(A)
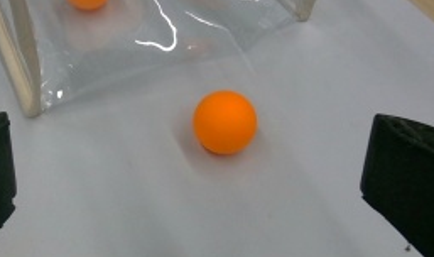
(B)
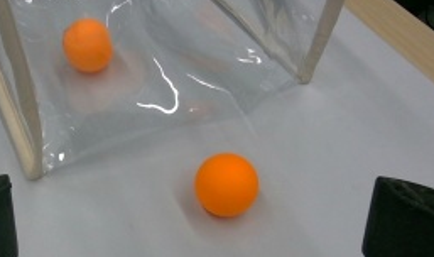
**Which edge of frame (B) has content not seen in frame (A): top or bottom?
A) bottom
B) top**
B

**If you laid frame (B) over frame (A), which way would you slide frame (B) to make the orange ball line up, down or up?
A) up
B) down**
A

